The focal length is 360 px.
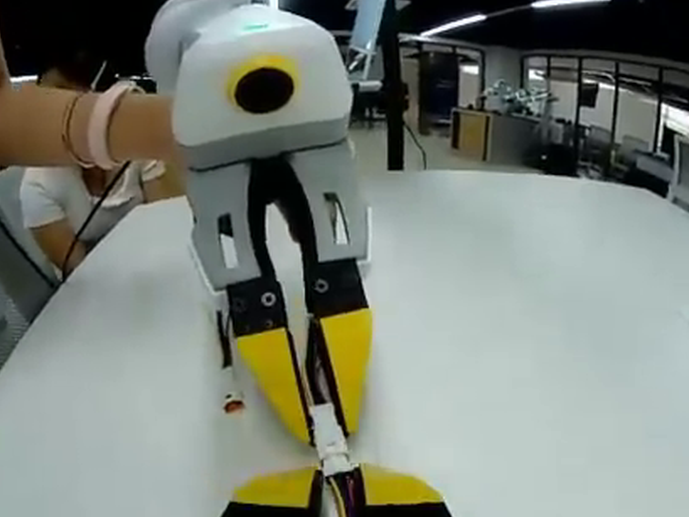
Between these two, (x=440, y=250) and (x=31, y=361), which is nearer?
(x=31, y=361)

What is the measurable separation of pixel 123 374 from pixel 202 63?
6.93 inches

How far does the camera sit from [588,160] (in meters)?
3.850

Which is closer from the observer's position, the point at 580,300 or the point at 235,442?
the point at 235,442

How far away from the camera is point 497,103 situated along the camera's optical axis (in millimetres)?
4688

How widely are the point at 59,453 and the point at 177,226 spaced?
327 millimetres

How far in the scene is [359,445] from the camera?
138 mm

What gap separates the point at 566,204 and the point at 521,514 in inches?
20.10

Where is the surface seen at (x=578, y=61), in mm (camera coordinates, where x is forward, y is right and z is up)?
(4004, 3608, 3238)

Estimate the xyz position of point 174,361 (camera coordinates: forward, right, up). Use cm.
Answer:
(18.8, -10.2, -5.9)

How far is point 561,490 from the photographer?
0.105m

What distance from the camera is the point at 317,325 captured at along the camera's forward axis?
0.141 m

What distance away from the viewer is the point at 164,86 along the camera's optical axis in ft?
0.454

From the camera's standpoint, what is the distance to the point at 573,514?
0.307 ft

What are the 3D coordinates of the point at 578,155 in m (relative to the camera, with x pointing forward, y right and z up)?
(3.963, 3.179, 1.531)

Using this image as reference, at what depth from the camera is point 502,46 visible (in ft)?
16.455

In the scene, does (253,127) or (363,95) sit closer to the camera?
(253,127)

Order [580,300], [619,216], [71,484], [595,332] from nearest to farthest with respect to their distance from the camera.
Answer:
[71,484]
[595,332]
[580,300]
[619,216]

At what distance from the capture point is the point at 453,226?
36.8cm

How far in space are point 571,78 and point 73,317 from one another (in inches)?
243.87

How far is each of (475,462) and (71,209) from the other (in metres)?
0.828

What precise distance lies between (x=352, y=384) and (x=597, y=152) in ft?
16.979

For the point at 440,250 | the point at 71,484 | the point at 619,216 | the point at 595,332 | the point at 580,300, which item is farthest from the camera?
the point at 619,216
